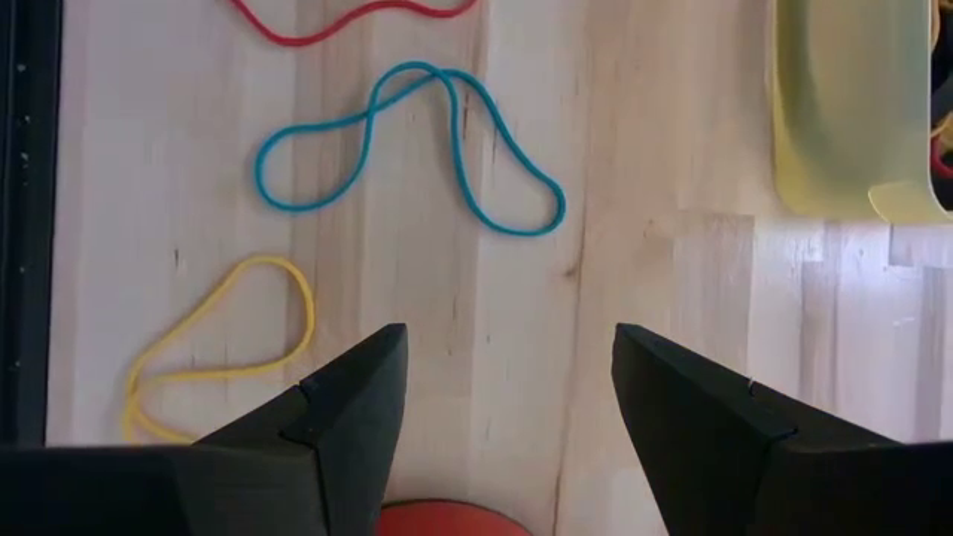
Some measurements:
Which word, left or right, makes 'the black frame rail near (x=32, y=252) is not to the ___ of the gripper' false from the camera's view? Left.
If the black frame rail near (x=32, y=252) gets towed away from the middle of the image, which side goes last, left or right? Right.
Sliding the camera sideways to get the yellow bin near (x=852, y=43) out of the shot quickest, which way should it move, left or right? Left.
